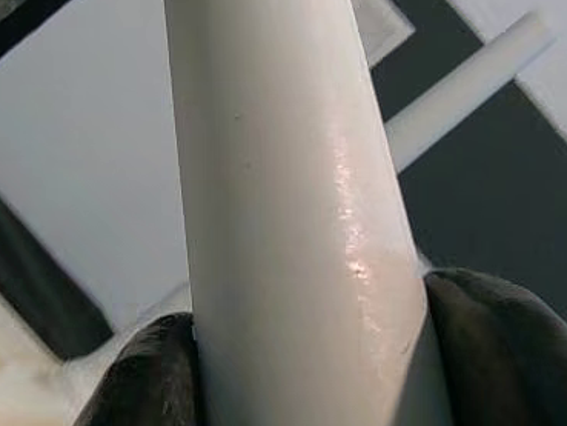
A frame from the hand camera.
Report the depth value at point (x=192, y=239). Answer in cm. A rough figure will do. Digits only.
9

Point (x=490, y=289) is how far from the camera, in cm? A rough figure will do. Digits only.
8

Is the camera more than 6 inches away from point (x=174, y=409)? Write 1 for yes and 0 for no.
0

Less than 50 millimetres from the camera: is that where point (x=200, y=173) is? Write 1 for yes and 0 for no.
0

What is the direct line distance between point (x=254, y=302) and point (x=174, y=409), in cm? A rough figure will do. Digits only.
2

